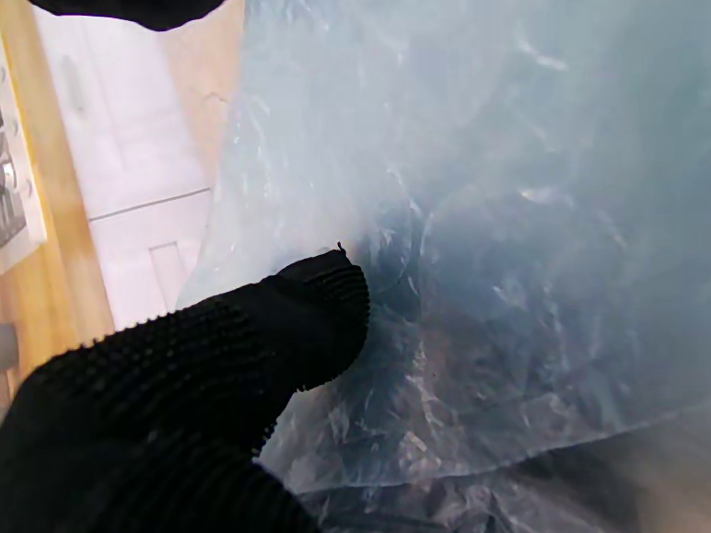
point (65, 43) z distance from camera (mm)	586
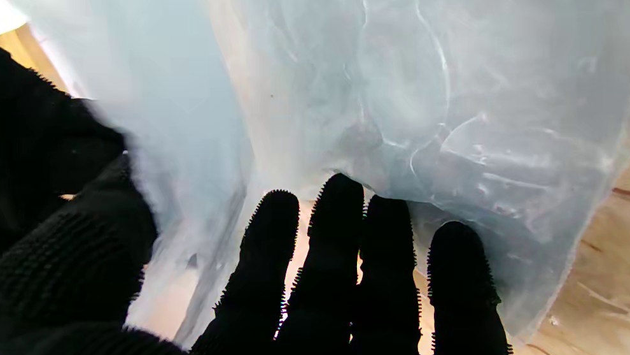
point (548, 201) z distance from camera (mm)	88
